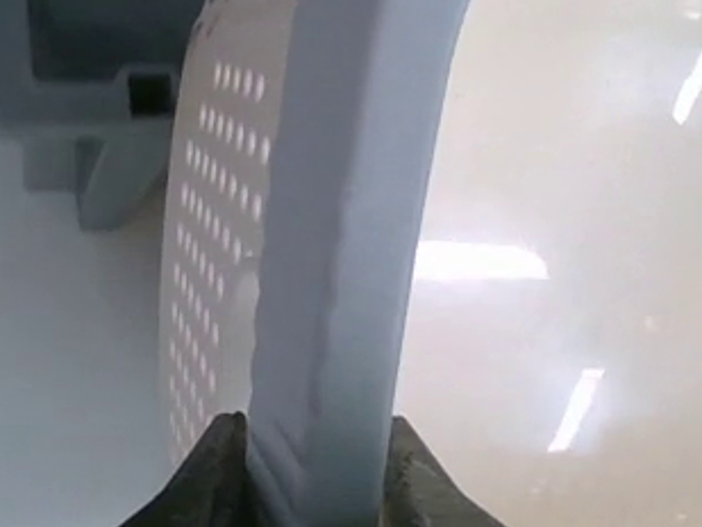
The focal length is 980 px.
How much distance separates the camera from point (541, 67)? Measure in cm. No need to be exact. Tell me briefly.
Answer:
In camera coordinates, point (541, 67) has a depth of 30 centimetres.
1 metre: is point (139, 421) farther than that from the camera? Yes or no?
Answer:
no
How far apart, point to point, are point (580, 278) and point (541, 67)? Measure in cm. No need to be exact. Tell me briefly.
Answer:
The segment joining point (580, 278) and point (541, 67) has a length of 7 centimetres.
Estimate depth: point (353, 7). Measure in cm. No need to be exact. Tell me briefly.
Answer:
The distance from the camera to point (353, 7) is 11 centimetres.
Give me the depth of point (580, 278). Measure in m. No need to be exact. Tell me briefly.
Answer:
The depth of point (580, 278) is 0.32 metres.
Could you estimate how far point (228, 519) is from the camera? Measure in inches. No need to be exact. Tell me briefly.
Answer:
The distance from the camera to point (228, 519) is 4 inches.
